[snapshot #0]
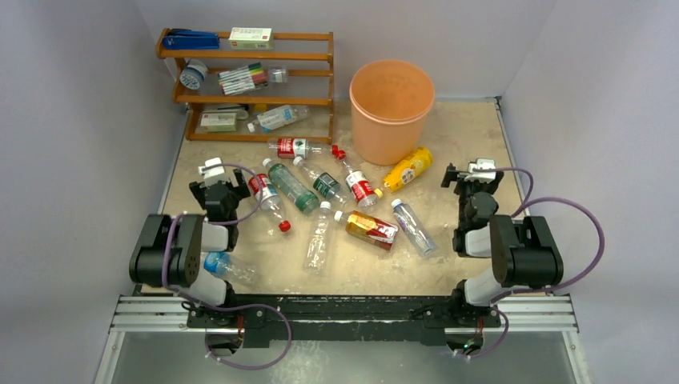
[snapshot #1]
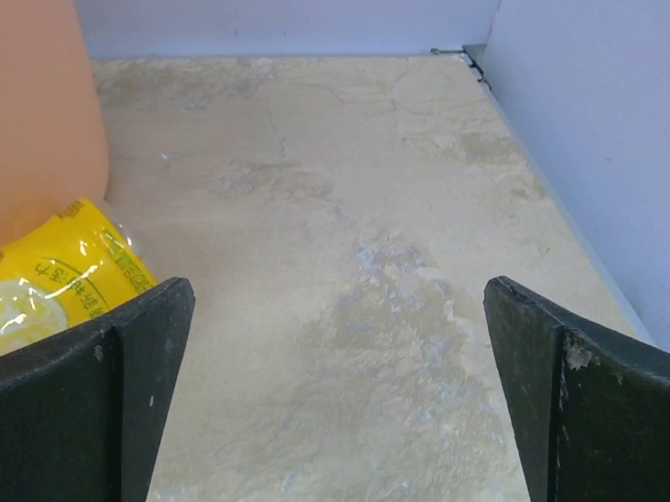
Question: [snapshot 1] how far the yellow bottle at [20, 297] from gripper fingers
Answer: approx 5.7in

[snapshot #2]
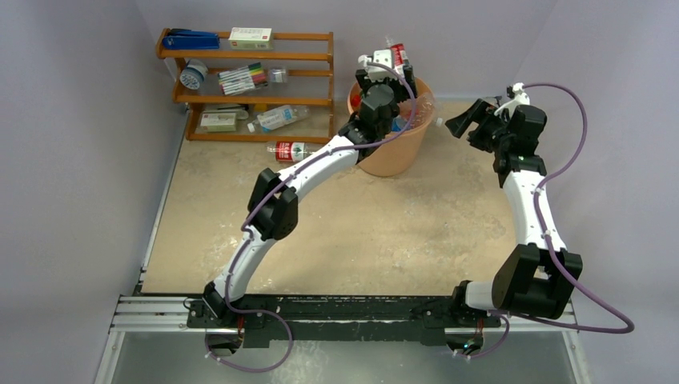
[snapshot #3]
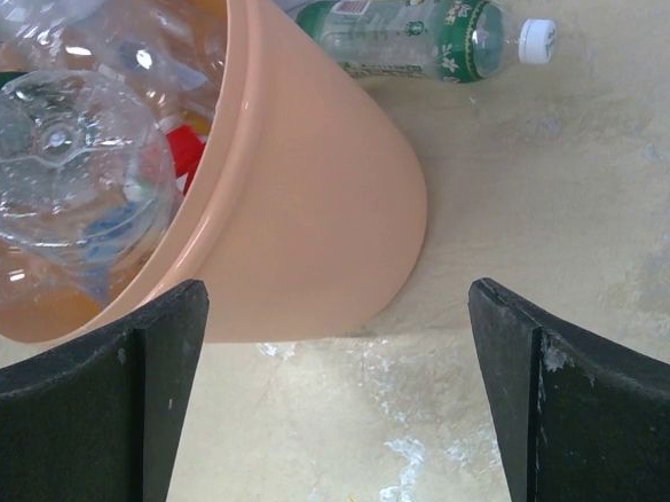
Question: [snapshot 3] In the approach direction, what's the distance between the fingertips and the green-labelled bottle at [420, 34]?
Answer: Something like 10.6in.

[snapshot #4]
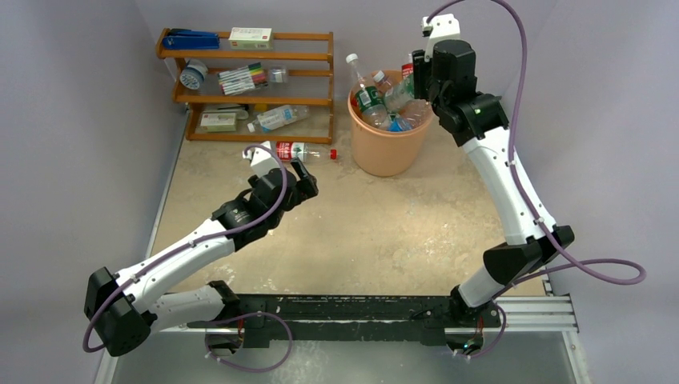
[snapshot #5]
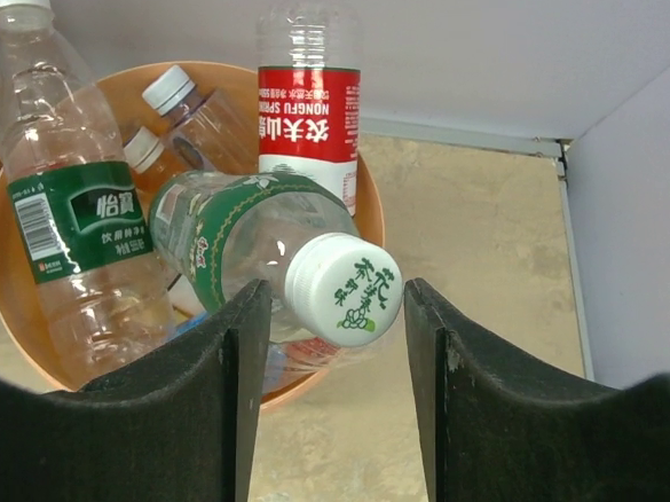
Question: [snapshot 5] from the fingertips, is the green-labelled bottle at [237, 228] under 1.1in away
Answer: no

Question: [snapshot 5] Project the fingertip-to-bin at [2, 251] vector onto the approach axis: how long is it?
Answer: About 3.4in.

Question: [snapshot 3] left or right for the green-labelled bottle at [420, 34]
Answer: From what I can see, right.

